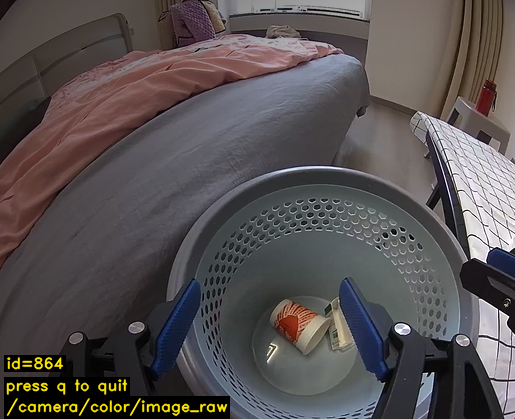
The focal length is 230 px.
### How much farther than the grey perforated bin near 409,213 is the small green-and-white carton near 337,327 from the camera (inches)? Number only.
4.4

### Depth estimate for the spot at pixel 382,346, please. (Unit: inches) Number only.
2.3

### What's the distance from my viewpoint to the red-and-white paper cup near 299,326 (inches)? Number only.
11.6

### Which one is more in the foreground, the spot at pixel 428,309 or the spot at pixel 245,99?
spot at pixel 428,309

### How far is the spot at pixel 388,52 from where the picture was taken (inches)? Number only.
50.2

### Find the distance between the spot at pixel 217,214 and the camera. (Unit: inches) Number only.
7.8

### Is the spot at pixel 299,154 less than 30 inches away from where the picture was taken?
yes

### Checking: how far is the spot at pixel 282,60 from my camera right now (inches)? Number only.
19.5

